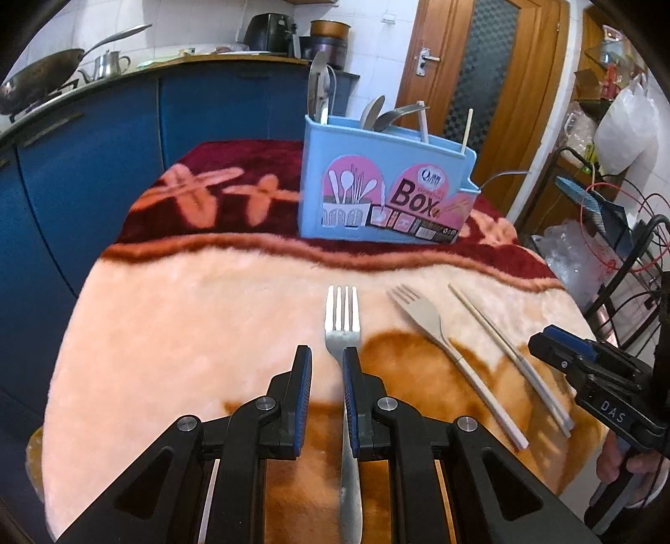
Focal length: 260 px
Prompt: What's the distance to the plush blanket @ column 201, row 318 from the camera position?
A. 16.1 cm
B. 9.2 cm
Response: A.

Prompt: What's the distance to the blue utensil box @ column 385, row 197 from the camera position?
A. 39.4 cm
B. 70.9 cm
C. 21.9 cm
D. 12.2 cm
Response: C.

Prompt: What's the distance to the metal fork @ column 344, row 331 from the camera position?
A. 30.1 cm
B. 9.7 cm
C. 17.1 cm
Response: C.

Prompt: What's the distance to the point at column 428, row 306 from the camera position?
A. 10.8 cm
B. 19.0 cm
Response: B.

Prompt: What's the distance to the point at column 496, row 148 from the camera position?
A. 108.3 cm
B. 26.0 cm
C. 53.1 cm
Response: A.

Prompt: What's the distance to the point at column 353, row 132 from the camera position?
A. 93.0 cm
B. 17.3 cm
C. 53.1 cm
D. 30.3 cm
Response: B.

